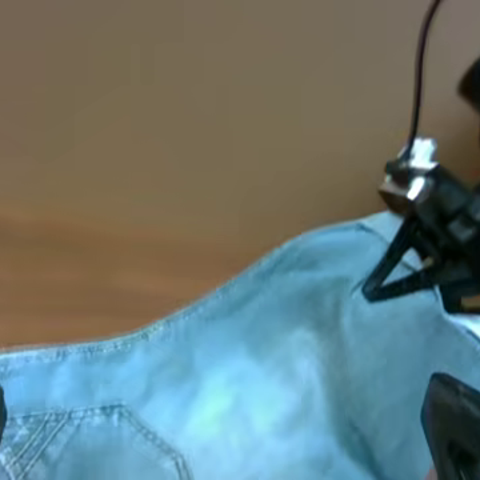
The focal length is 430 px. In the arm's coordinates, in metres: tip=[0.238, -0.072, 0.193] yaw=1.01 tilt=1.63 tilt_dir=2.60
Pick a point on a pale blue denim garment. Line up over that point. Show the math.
Pale blue denim garment: pixel (179, 420)
Spot straight below the gripper: below the picture
Error right in the picture: about 0.050 m
Error up in the picture: about 0.195 m
Picture right, in the arm's axes = (cos(yaw), sin(yaw)) = (cos(1.01), sin(1.01)) = (0.532, 0.847)
Picture up, in the arm's axes = (-sin(yaw), cos(yaw)) = (-0.847, 0.532)
Move = error right * picture right + error up * picture up = 0.050 * (0.532, 0.847) + 0.195 * (-0.847, 0.532) = (-0.139, 0.146) m
New position = tip + move = (0.238, -0.072) + (-0.139, 0.146) = (0.099, 0.074) m
Distance to move = sqrt((-0.139)^2 + 0.146^2) = 0.202 m
Already lined up (within 0.02 m)? 0.202 >= 0.02, so no
